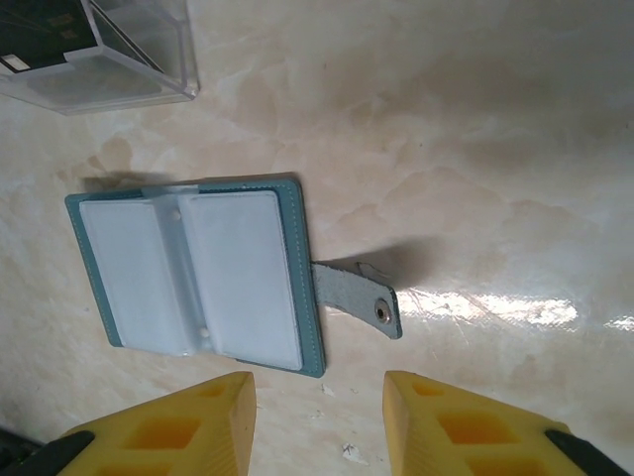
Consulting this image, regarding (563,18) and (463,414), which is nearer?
(463,414)

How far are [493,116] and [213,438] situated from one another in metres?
0.130

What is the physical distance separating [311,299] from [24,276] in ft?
0.882

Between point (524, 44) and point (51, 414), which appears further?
point (51, 414)

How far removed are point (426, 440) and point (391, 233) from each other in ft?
0.365

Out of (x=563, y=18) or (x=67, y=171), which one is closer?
(x=563, y=18)

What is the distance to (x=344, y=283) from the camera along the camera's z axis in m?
0.175

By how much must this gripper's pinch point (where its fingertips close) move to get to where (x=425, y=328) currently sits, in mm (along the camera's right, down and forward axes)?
(48, 3, 80)

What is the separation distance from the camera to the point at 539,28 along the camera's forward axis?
121mm

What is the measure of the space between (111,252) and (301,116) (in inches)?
5.53

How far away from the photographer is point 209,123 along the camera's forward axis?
18.7 centimetres

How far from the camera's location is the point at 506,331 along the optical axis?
15.8 cm

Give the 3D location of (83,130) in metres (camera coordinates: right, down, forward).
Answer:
(-0.137, -0.066, 0.227)

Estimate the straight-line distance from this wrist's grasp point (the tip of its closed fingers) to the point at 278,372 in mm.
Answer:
138

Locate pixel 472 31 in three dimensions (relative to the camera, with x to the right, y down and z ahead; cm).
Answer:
(5.2, -7.0, 12.9)

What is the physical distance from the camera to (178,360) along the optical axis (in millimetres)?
261

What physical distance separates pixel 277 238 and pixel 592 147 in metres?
0.126

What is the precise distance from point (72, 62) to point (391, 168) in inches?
5.30

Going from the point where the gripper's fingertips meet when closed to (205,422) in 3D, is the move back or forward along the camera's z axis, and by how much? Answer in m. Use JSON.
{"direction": "back", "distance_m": 0.027}

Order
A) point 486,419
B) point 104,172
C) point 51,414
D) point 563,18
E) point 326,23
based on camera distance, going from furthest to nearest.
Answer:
point 51,414, point 104,172, point 326,23, point 563,18, point 486,419

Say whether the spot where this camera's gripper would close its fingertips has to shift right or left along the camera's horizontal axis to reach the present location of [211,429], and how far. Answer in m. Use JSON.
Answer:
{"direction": "left", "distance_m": 0.018}

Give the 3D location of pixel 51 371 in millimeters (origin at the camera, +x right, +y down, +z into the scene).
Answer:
(-245, 119, 354)

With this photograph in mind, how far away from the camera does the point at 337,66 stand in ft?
0.498

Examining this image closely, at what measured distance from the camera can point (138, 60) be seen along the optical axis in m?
0.161

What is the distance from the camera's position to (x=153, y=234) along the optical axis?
20.7cm

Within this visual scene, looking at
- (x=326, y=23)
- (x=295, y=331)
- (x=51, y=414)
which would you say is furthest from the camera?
(x=51, y=414)

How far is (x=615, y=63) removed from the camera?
0.116m
